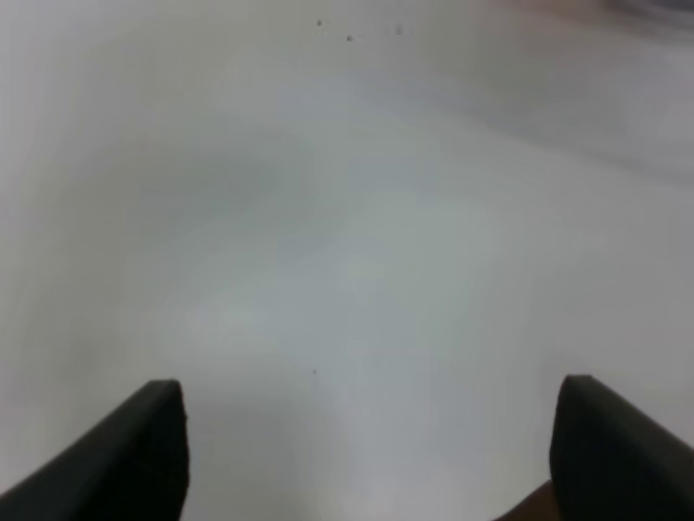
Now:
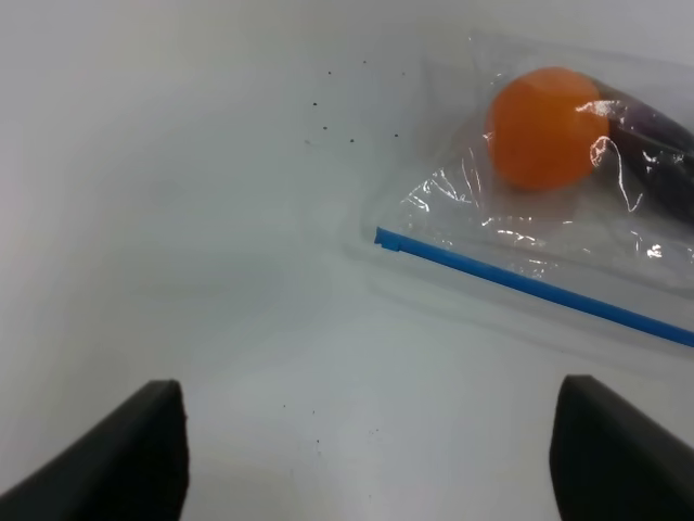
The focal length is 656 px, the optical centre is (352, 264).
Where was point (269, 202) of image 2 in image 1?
[258, 113]
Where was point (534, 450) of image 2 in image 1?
[539, 382]
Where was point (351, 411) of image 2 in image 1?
[350, 342]
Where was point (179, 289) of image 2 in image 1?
[164, 211]
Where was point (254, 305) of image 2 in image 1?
[245, 229]
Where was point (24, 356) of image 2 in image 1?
[3, 285]
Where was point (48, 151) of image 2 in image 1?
[13, 55]
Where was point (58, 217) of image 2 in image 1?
[28, 131]
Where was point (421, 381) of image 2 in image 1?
[422, 310]
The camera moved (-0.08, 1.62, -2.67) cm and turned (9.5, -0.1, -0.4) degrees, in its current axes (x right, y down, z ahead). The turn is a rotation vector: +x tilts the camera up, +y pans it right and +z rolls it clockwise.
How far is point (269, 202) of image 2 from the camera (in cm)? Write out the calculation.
Match in image 1: (258, 113)
Lens distortion: small
Without the rotation = (258, 113) rotated by (-9.5, 0.1, 0.4) degrees = (262, 224)
Disparity in y = 224 - 202 = 22 px
Pixels from centre = 224 - 264 = -40 px
Depth = (focal length * move down - pixels from centre * move ahead) / disparity = (656 * 1.62 - (-40) * (-2.67)) / 22 = (1062.72 - 106.8) / 22 = 955.92 / 22 = 43.5 cm
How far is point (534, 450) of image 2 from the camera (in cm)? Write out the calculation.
Match in image 1: (539, 382)
Lens distortion: small
Without the rotation = (539, 382) rotated by (-9.5, 0.1, 0.4) degrees = (548, 500)
Disparity in y = 500 - 450 = 50 px
Pixels from centre = 500 - 264 = 236 px
Depth = (focal length * move down - pixels from centre * move ahead) / disparity = (656 * 1.62 - 236 * (-2.67)) / 50 = (1062.72 - (-630.12)) / 50 = 1692.84 / 50 = 33.9 cm
